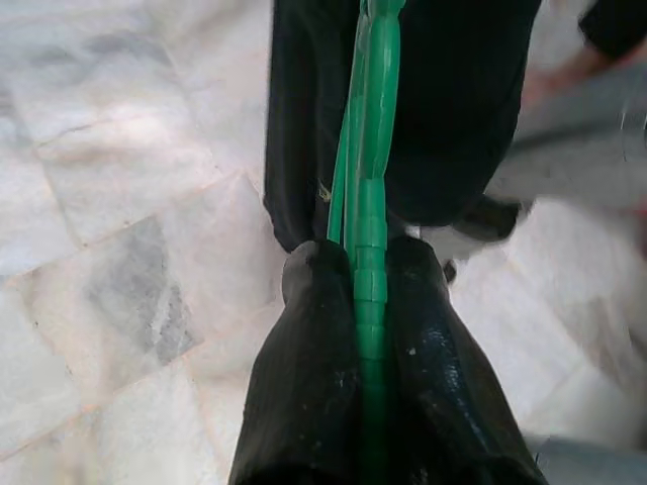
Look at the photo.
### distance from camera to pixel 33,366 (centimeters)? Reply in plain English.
It's roughly 63.4 cm from the lens.

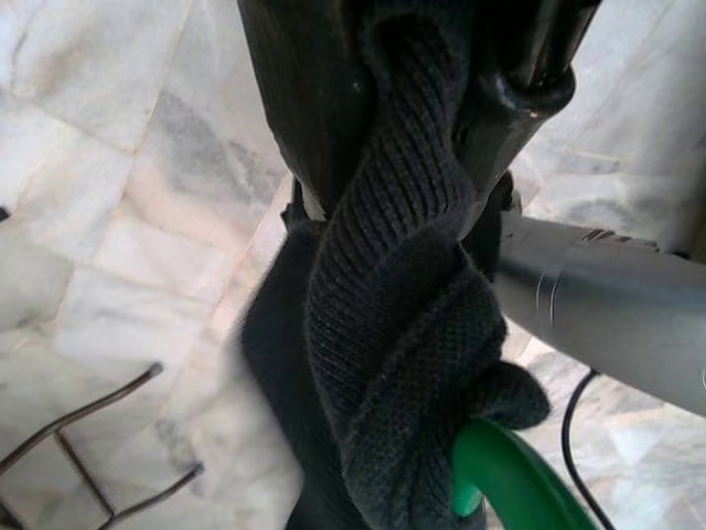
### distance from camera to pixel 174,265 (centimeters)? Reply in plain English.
It's roughly 86.0 cm from the lens.

